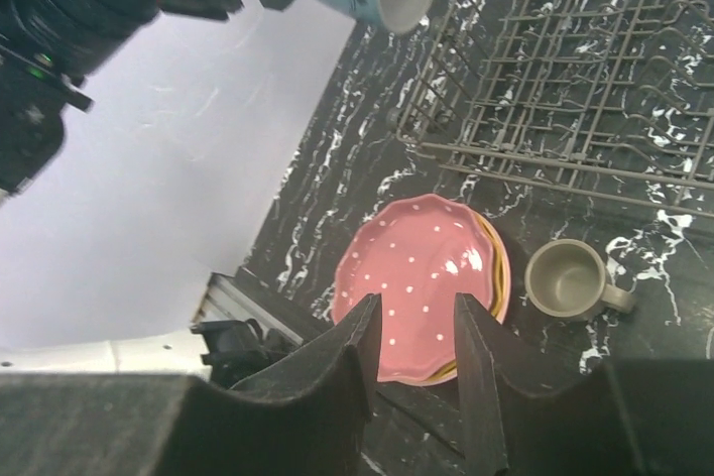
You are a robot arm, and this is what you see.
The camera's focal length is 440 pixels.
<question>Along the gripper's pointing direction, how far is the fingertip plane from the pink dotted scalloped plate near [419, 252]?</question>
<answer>Looks like 8.4 in.</answer>
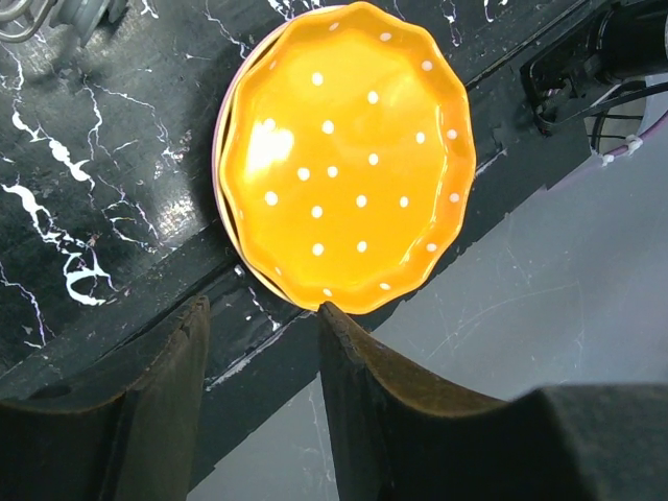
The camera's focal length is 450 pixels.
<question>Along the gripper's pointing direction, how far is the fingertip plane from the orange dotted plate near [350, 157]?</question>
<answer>Looks like 6.4 in.</answer>
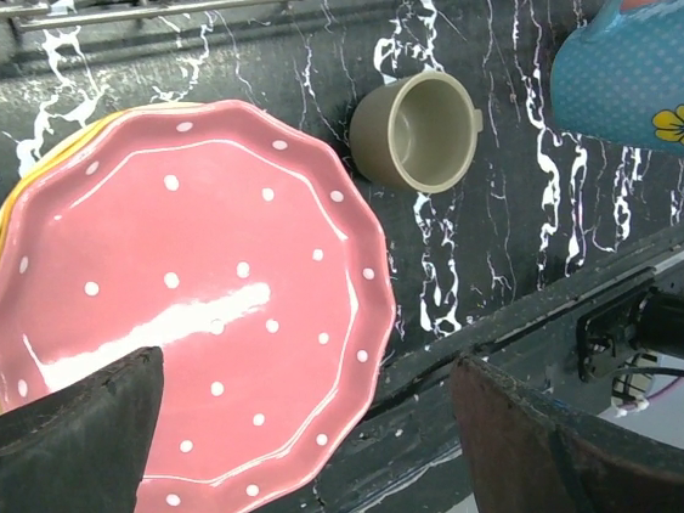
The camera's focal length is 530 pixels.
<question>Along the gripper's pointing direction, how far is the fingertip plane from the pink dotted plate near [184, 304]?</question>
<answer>Looks like 2.8 in.</answer>
